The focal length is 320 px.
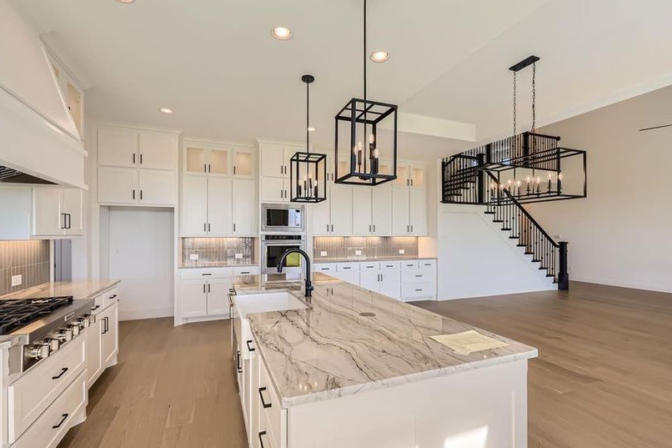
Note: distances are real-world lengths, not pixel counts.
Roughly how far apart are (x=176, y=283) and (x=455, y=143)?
4.92 meters

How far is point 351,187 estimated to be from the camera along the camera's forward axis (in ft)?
19.9

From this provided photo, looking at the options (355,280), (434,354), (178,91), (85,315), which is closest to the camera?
(434,354)

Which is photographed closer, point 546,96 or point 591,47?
point 591,47

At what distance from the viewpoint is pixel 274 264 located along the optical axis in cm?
517

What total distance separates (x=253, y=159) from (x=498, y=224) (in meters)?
5.43

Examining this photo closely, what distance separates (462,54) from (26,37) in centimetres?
331

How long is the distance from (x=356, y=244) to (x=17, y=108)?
529 centimetres

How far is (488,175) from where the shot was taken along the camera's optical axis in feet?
22.5

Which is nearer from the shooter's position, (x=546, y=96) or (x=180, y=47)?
(x=180, y=47)

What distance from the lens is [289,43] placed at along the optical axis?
269 cm

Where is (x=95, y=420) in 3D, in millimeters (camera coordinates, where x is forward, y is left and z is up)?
(2344, 1834, -1496)

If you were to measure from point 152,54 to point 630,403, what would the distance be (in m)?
4.98

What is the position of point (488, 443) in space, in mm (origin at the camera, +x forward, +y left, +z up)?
(1288, -631, -907)

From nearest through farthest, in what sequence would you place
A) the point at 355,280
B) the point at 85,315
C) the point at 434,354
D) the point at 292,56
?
the point at 434,354
the point at 85,315
the point at 292,56
the point at 355,280

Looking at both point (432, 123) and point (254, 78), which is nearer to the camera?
point (254, 78)

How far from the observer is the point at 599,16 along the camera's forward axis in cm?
251

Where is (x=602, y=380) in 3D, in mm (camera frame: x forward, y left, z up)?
(2960, -2501, -1470)

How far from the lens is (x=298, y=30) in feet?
8.24

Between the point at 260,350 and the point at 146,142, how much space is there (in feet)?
14.8

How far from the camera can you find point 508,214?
7394 millimetres

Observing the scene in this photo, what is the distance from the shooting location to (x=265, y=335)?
5.00ft

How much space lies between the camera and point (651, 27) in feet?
8.78
